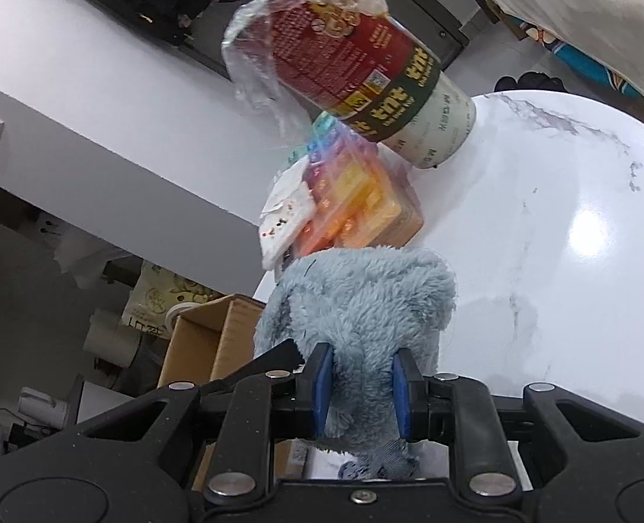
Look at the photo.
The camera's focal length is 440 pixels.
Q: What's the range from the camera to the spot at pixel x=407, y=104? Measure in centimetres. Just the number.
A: 32.5
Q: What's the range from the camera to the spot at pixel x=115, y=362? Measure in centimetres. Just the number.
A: 189.4
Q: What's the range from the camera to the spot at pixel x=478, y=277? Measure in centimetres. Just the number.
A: 28.2
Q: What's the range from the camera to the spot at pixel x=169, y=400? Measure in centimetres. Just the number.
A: 9.0
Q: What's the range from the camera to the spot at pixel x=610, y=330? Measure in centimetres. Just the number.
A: 18.9
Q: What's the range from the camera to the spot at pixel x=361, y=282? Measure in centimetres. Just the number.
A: 15.6
